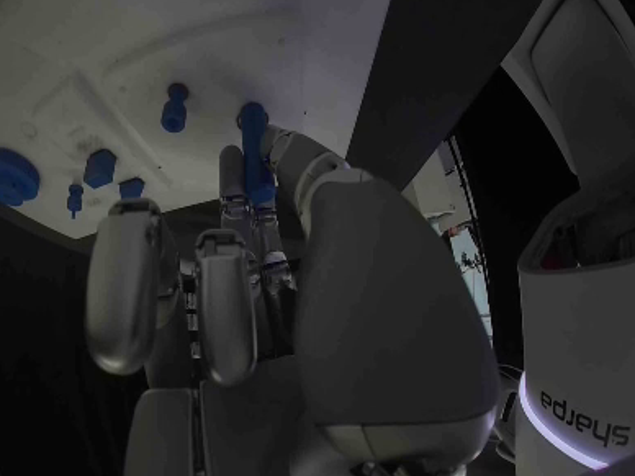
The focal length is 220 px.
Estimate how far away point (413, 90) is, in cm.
15.5
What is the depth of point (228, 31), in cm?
8.6
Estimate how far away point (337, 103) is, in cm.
15.3
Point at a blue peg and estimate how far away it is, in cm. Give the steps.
Location: (174, 107)
Edges: (171, 131), (180, 84)
Apparent size = sqrt((180 - 171)^2 + (131 - 84)^2) = 48 px
Actual size ≈ 2.2 cm
Depth = focal length * actual size / apparent size = 220 * 2.2 / 48 = 10.1 cm
